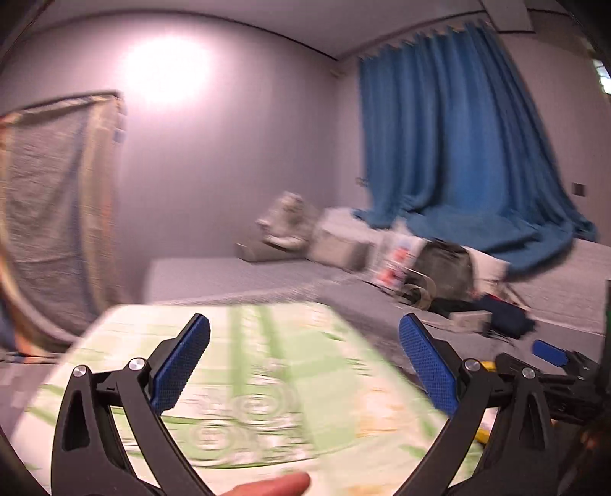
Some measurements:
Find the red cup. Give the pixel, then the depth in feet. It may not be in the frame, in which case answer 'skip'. skip
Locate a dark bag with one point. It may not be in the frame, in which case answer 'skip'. <443, 268>
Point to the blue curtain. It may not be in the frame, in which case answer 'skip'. <457, 144>
